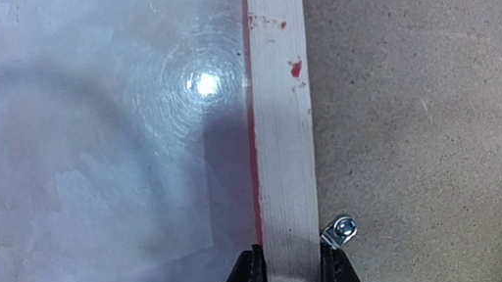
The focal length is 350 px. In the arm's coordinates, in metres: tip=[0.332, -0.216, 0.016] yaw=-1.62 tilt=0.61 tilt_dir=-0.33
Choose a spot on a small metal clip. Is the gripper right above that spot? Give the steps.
Small metal clip: at (341, 230)
Going straight down, the gripper lands at: (289, 261)
Error right in the image ≈ 0.017 m
Error up in the image ≈ 0.010 m
Image right, in the arm's axes = (cos(yaw), sin(yaw)) = (cos(-1.62), sin(-1.62)) = (-0.049, -0.999)
Image up, in the arm's axes = (-sin(yaw), cos(yaw)) = (0.999, -0.049)
Move = error right × image right + error up × image up = 0.017 × (-0.049, -0.999) + 0.010 × (0.999, -0.049) = (0.009, -0.017) m
Target = tip + move = (0.332, -0.216) + (0.009, -0.017) = (0.341, -0.233) m
Length of the move = √(0.009² + (-0.017)²) = 0.019 m
Lined up (within 0.02 m)? 0.019 < 0.02, so yes
